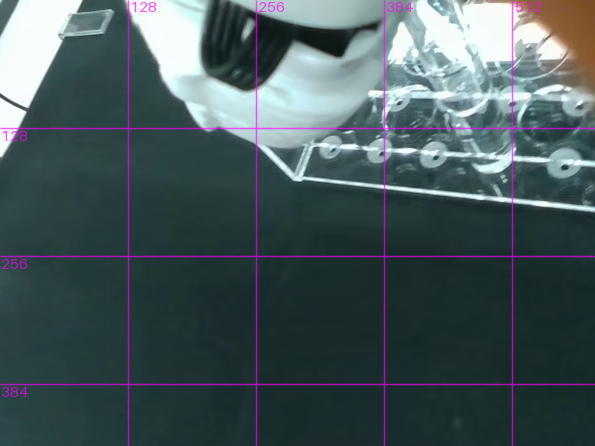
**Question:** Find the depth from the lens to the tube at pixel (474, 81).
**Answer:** Roughly 24.9 centimetres.

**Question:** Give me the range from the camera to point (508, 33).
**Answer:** Roughly 24.9 centimetres.

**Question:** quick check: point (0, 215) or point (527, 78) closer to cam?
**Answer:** Point (527, 78).

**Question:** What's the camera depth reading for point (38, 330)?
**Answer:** Roughly 31.4 centimetres.

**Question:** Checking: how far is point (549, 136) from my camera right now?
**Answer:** Roughly 22.8 centimetres.

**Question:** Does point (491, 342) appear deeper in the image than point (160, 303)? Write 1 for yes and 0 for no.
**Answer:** 0

